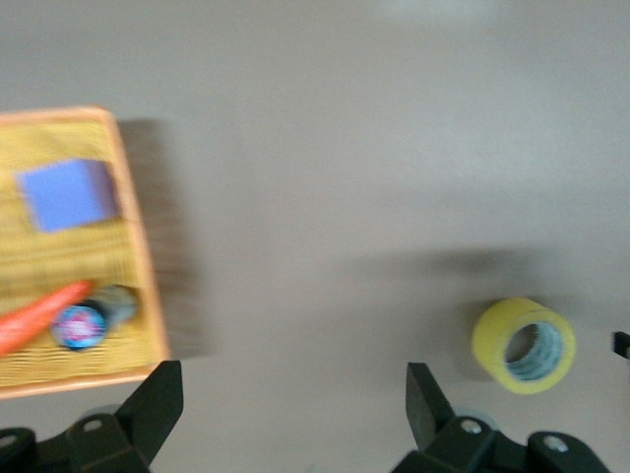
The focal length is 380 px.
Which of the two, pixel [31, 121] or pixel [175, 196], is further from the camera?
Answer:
Measured from the camera, the farther of pixel [31, 121] and pixel [175, 196] is pixel [175, 196].
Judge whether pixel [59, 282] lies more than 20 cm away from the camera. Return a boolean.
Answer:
True
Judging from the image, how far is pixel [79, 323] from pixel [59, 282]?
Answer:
The Euclidean distance from pixel [79, 323] to pixel [59, 282] measures 10 cm.
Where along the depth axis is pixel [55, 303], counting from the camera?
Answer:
Along the camera's viewing axis, pixel [55, 303] is 42 cm out.
